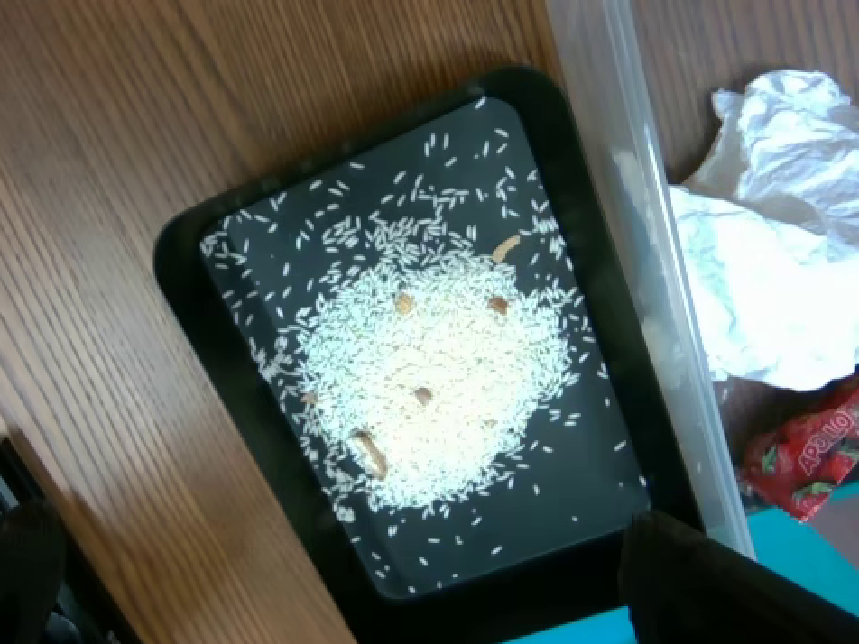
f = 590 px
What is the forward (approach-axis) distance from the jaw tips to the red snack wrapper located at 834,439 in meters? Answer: The red snack wrapper located at 834,439 lies ahead of the gripper tips, along the gripper axis, by 0.146 meters.
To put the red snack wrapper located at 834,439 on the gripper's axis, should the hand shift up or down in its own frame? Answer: In the gripper frame, the vertical direction toward the red snack wrapper located at 834,439 is down.
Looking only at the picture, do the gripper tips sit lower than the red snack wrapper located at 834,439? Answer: Yes.
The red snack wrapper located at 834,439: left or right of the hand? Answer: Measured against the claw, the red snack wrapper located at 834,439 lies right.
